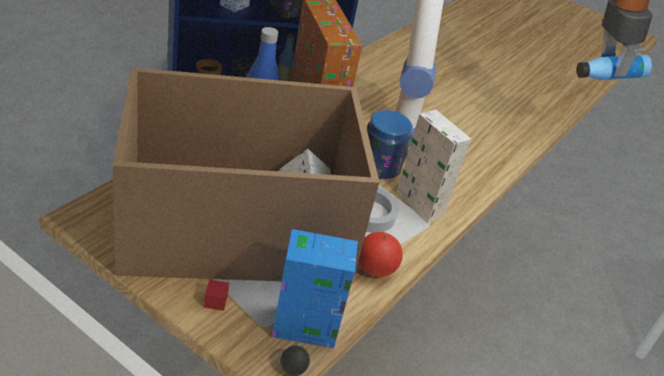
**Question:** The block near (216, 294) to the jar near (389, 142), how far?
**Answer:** 0.5 metres

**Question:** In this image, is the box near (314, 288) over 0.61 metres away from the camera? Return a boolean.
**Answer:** true

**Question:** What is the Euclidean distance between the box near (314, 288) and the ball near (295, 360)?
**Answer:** 0.1 metres

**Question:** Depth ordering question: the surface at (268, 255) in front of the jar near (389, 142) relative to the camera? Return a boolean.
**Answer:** true

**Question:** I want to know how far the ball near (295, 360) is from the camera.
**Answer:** 1.0 metres

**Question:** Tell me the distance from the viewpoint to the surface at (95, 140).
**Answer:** 2.5 metres

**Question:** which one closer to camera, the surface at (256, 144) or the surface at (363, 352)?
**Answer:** the surface at (256, 144)

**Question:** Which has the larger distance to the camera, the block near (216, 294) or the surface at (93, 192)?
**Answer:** the surface at (93, 192)

